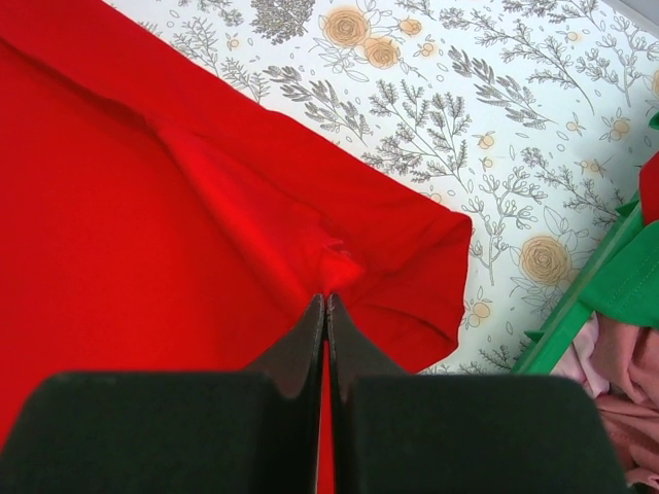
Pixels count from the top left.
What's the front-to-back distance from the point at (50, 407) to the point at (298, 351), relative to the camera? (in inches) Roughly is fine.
2 in

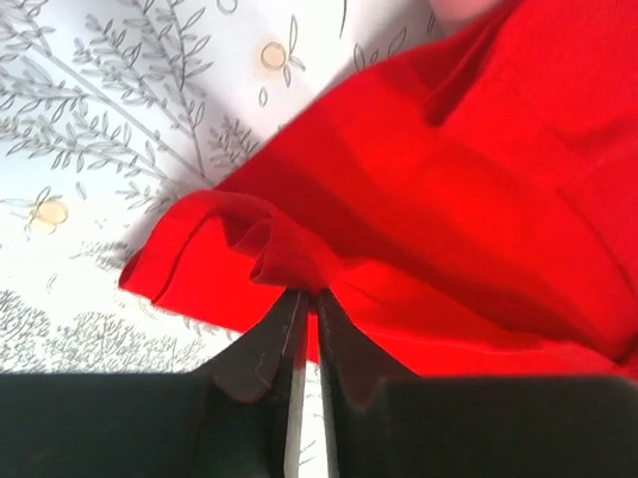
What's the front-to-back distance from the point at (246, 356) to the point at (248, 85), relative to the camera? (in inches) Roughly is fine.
3 in

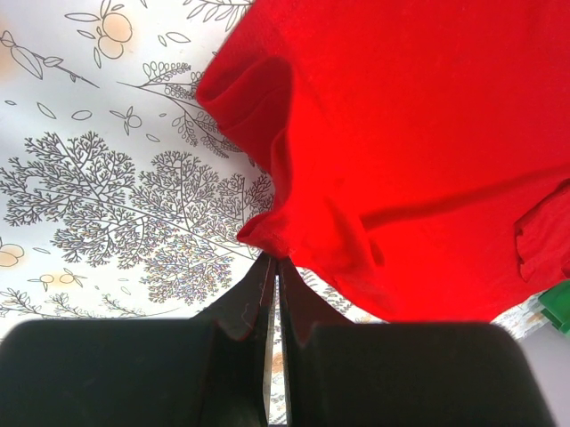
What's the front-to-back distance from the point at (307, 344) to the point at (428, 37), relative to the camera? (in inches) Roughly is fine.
6 in

